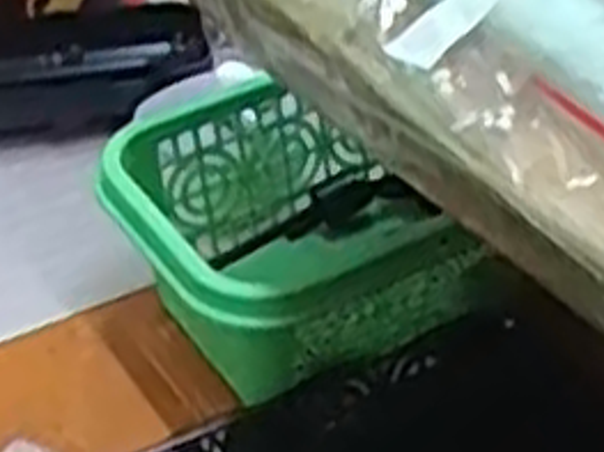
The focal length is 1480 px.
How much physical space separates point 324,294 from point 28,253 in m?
0.135

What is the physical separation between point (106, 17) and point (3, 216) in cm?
10.4

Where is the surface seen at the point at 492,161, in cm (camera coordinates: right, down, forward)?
(3.7, -1.3, 29.1)

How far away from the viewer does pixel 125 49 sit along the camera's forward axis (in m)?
0.558

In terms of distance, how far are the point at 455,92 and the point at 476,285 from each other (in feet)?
0.433

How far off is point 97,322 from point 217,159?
63 mm

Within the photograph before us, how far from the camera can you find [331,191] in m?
0.473

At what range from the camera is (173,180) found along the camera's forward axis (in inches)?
17.62

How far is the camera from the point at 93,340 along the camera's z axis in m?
0.450

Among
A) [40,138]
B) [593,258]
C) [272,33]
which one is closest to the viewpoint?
[593,258]

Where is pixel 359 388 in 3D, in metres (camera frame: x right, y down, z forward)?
(0.016, 0.047, 0.428)

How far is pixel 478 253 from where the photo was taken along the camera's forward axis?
1.378ft

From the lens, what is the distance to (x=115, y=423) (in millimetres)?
428

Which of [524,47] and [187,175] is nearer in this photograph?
[524,47]

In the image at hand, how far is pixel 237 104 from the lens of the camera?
1.479 feet

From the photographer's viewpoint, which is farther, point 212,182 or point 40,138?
point 40,138

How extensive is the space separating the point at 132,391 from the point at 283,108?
98 mm

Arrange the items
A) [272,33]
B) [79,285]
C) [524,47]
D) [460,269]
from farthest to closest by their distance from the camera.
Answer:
[79,285] → [460,269] → [272,33] → [524,47]

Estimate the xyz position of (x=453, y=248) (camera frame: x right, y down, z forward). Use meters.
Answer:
(0.040, 0.006, 0.400)

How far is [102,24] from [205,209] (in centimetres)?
13.1

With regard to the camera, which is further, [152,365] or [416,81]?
[152,365]

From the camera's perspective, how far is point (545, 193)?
0.281 meters

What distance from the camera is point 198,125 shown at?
44.5 centimetres
